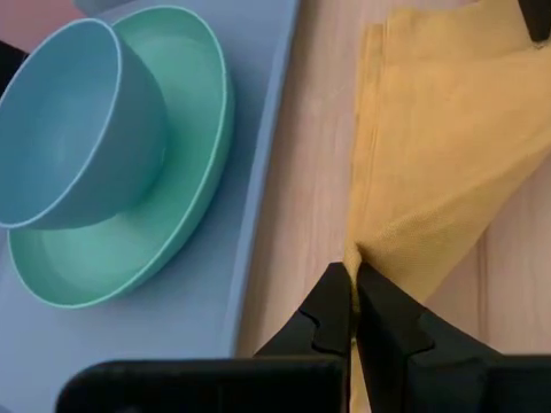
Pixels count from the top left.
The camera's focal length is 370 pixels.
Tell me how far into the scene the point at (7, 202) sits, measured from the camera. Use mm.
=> 288 mm
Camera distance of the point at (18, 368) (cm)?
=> 34.4 cm
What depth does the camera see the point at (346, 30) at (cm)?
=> 26.6 cm
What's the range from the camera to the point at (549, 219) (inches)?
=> 6.5 in
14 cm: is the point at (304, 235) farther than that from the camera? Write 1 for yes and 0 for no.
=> 1
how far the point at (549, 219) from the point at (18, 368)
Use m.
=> 0.420 m
